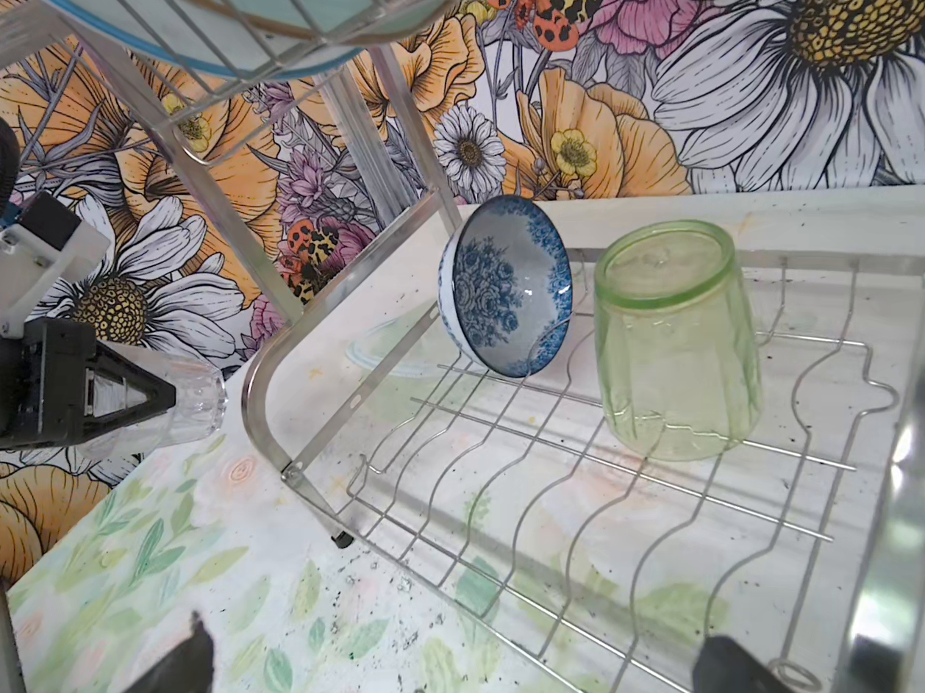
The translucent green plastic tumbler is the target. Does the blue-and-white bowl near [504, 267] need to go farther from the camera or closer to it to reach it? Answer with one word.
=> closer
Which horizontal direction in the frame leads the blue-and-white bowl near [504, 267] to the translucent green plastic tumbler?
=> right
